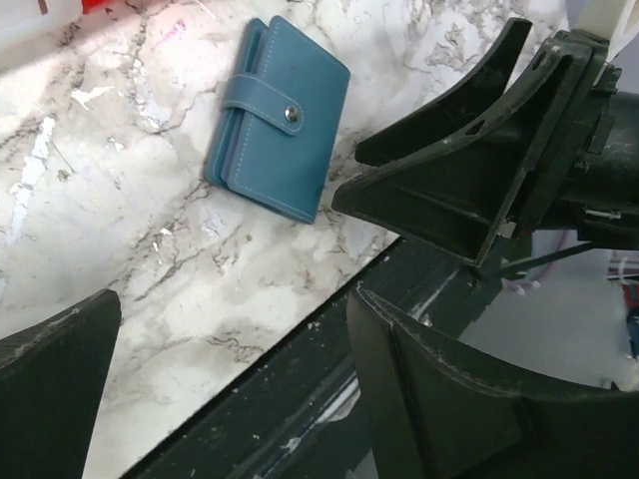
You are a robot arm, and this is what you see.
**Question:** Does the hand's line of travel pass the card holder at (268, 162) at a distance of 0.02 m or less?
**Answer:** no

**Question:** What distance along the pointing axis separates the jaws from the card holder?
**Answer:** The card holder: 0.111 m.

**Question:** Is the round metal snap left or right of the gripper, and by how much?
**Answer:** 0.029 m to the right to line up with the round metal snap.

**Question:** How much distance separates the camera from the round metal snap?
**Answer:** The depth is 0.250 m.

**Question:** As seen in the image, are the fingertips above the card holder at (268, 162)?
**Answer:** No.

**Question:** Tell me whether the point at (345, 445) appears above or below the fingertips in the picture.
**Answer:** The point at (345, 445) appears below the fingertips in the picture.

